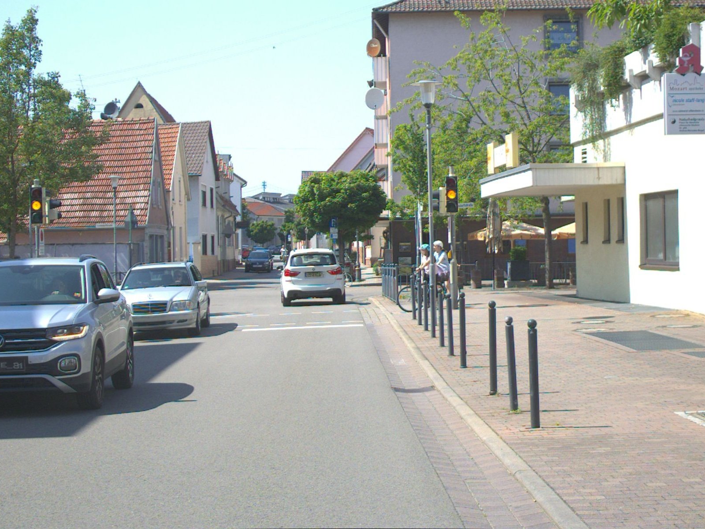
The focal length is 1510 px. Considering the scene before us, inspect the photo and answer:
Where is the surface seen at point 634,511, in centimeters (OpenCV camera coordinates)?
(166, 145, 893)

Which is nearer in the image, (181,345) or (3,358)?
(3,358)

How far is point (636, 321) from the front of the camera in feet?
90.9

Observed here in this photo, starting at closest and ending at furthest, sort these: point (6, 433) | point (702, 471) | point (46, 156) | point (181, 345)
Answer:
point (702, 471) → point (6, 433) → point (181, 345) → point (46, 156)

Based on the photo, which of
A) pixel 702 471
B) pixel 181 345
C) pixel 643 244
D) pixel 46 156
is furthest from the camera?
pixel 46 156

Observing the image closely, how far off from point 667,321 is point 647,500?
60.9 ft

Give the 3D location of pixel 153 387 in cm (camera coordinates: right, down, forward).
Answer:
(-238, 147, 1808)

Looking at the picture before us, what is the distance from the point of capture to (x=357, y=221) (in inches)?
2556

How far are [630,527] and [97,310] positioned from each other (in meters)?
8.11

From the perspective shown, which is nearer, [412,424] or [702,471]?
[702,471]

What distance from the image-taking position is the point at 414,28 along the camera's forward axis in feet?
223

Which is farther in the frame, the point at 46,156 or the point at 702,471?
the point at 46,156

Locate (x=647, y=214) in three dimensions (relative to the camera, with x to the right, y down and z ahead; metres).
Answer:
(6.33, -1.07, 32.36)

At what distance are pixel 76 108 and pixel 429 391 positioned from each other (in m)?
22.7

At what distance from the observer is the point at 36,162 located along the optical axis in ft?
135

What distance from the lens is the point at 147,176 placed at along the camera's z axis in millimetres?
66901

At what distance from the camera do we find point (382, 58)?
6855cm

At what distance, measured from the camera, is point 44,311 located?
15330 mm

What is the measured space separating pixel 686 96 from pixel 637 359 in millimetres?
7148

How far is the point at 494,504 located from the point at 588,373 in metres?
9.38

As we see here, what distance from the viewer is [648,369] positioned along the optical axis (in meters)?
18.9

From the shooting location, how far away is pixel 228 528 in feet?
27.8

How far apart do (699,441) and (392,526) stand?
4.13 metres
